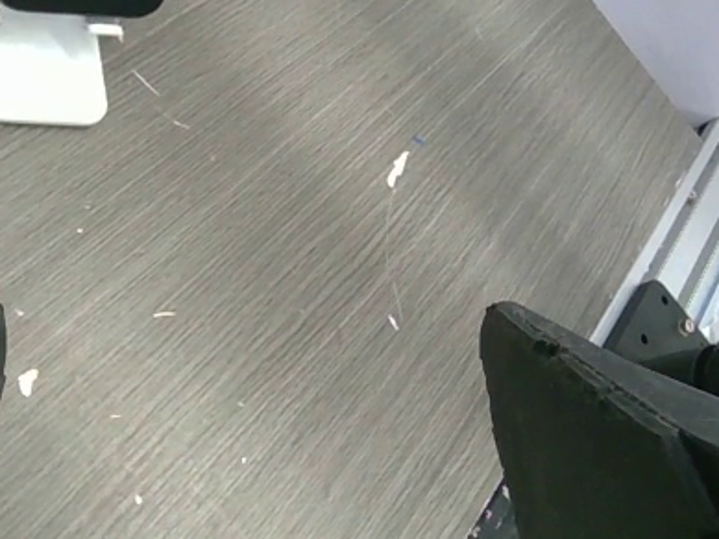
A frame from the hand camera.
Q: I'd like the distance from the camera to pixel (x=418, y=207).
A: 45.1 centimetres.
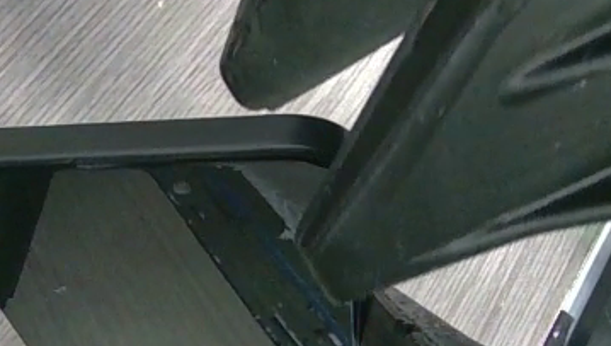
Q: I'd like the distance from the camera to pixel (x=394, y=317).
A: 12.4 centimetres.
